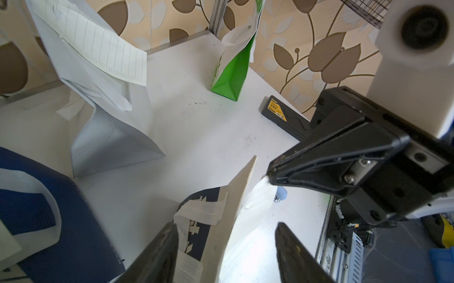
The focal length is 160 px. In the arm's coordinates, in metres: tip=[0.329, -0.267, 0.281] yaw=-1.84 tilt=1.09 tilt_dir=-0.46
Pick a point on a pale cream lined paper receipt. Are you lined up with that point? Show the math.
Pale cream lined paper receipt: at (106, 50)
Spot straight below the gripper: (180, 246)
Error right in the picture: about -0.162 m
Error up in the picture: about 0.227 m
Picture right, in the arm's axes = (cos(yaw), sin(yaw)) = (cos(-1.84), sin(-1.84)) = (-0.266, -0.964)
Picture up, in the arm's axes = (-sin(yaw), cos(yaw)) = (0.964, -0.266)
Move = error right * picture right + error up * picture up = -0.162 * (-0.266, -0.964) + 0.227 * (0.964, -0.266) = (0.262, 0.096) m
Goal = tip + move = (0.329, -0.267) + (0.262, 0.096) = (0.591, -0.171) m
Distance to move = sqrt(0.262^2 + 0.096^2) = 0.279 m
Lined up (within 0.02 m)? 0.279 >= 0.02, so no
